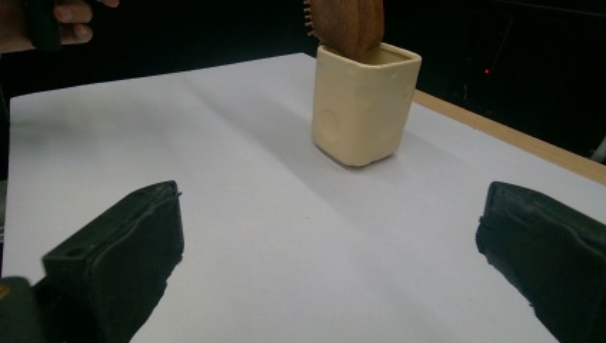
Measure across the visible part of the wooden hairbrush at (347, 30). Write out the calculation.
True span ≈ 7.0 cm
Edge pixels: (312, 30), (383, 30)
Span in the image = 383 - 312 = 71 px
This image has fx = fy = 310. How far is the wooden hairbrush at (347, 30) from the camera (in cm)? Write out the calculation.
Depth = focal length * true span / span in the image = 310 * 7.0 / 71 = 30.6 cm
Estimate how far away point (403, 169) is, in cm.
33.4
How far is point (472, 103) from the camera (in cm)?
173.7
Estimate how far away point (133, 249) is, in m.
0.065
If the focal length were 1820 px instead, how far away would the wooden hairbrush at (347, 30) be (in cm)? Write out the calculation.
Depth = focal length * true span / span in the image = 1820 * 7.0 / 71 = 179.4 cm
